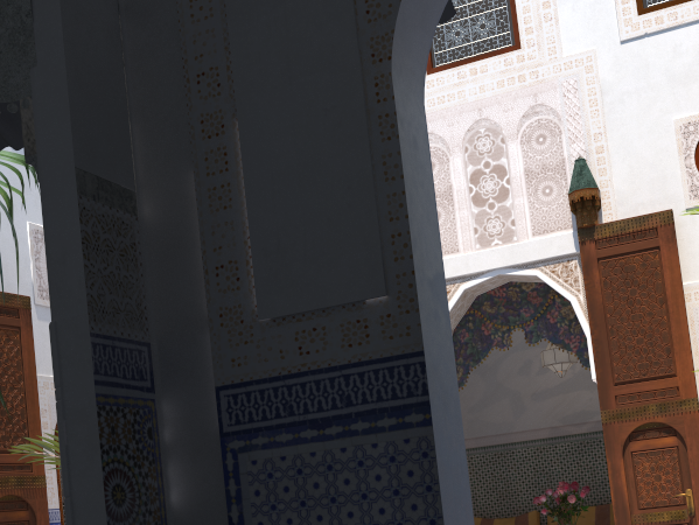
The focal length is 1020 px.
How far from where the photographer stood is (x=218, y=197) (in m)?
1.98

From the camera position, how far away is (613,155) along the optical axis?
6407 mm

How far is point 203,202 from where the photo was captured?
78.3 inches

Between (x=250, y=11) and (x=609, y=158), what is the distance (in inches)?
187

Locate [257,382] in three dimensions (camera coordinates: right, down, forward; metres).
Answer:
(-0.17, 0.22, 1.87)

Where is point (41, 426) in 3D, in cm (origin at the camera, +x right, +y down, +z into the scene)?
(-197, 105, 656)

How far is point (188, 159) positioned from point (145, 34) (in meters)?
0.28

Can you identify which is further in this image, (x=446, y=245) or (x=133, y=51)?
(x=446, y=245)

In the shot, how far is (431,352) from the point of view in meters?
1.62

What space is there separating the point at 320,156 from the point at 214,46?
0.33 m

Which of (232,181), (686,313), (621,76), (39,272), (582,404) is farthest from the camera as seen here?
(582,404)

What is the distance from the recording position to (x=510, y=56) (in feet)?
22.3

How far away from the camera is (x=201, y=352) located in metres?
1.95

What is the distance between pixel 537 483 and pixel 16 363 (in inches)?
173

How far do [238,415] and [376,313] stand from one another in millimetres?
327

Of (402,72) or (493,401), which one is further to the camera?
(493,401)

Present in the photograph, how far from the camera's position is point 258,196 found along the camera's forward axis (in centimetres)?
193

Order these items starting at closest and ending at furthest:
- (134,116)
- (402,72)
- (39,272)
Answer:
(402,72)
(134,116)
(39,272)

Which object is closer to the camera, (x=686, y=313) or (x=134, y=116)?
(x=134, y=116)

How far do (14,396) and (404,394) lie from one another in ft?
16.5

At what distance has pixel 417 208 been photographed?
5.54ft

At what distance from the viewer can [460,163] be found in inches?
268

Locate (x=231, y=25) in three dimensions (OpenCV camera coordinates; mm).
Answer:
(-217, -434, 2020)
